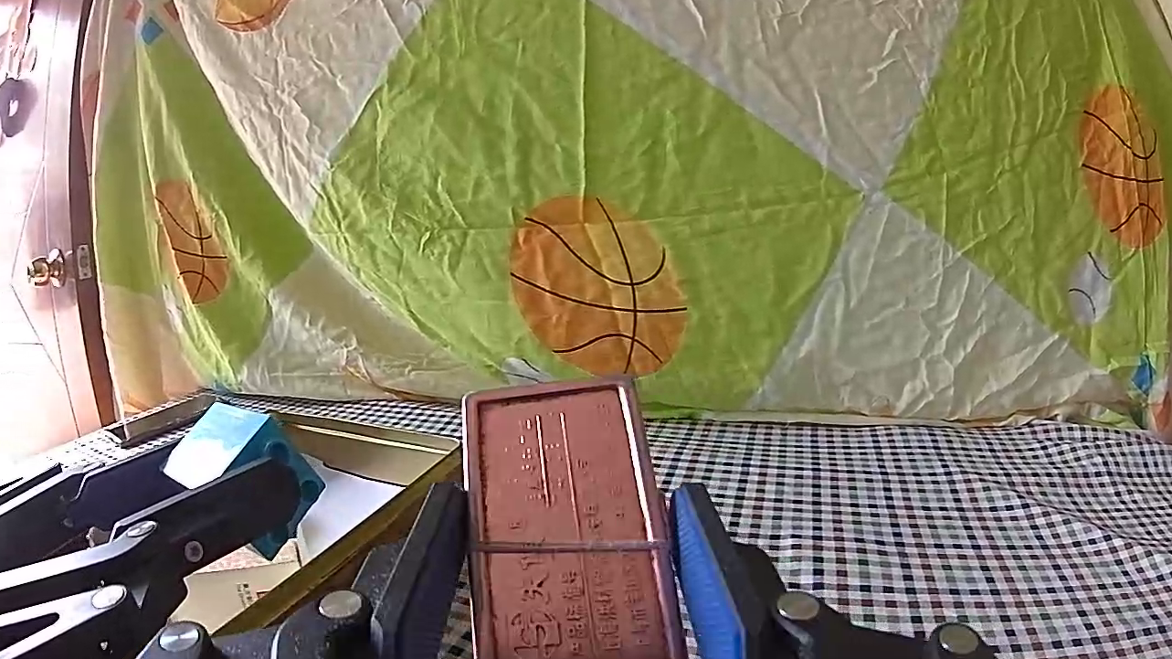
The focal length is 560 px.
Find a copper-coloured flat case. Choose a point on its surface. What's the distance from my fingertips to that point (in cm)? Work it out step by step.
Where the fingertips would meet: at (569, 506), depth ~ 12.9 cm
Copper-coloured flat case: at (568, 546), depth ~ 10.9 cm
Ahead = object depth - fingertip depth = 10.9 - 12.9 = -2.0 cm
Right of the fingertips ~ 0.0 cm
Down from the fingertips ~ 0.3 cm
Straight-line distance = sqrt(ahead**2 + right**2 + down**2) = sqrt((-2.0)**2 + 0.0**2 + 0.3**2) = 2.0 cm
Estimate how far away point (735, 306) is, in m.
0.448
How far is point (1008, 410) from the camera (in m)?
0.397
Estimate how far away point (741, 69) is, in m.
0.403
